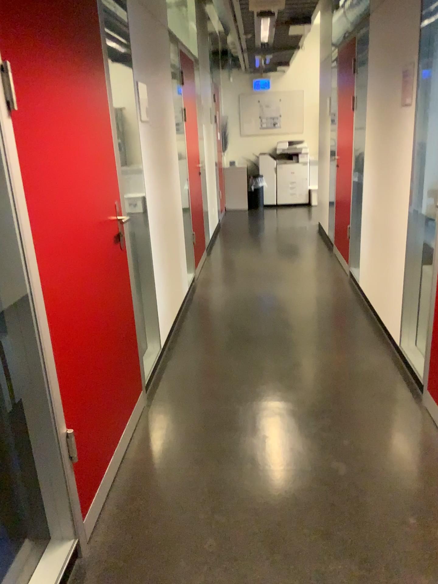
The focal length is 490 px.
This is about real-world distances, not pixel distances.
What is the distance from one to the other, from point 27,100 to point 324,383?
6.92ft

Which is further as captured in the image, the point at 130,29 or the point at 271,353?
the point at 271,353

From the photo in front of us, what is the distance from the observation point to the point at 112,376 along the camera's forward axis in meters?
2.17

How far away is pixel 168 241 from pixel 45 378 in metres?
2.10

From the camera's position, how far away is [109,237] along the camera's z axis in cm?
218

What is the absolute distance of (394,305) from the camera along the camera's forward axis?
2.98 meters

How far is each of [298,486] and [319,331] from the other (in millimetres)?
1591

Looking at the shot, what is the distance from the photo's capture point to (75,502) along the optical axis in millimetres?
1682

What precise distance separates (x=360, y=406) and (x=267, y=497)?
2.71ft

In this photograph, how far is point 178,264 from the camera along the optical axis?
397 cm

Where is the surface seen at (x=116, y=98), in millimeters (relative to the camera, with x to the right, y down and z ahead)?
(-532, -981, 2541)

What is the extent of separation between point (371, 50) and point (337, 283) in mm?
1901

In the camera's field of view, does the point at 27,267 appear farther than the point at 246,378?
No

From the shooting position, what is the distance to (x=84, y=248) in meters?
1.86

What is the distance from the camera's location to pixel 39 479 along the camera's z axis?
1.61m

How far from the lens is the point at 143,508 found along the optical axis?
1.94m

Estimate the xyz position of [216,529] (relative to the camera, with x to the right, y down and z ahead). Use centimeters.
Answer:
(0, 91, 182)

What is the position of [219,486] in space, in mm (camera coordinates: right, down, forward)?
(4, 842, 2041)

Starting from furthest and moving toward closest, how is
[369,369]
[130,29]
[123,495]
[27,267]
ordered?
[369,369]
[130,29]
[123,495]
[27,267]

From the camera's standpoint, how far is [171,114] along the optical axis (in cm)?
382

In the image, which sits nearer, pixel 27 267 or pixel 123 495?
pixel 27 267

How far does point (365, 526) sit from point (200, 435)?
34.5 inches

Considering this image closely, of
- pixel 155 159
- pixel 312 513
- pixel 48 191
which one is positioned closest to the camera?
pixel 48 191
